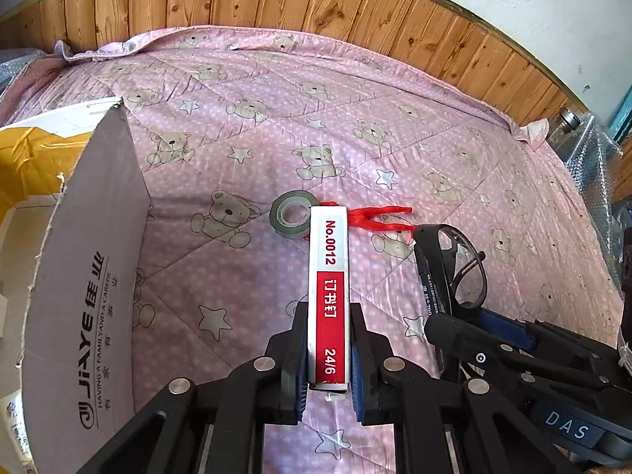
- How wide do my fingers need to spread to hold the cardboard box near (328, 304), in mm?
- 14 millimeters
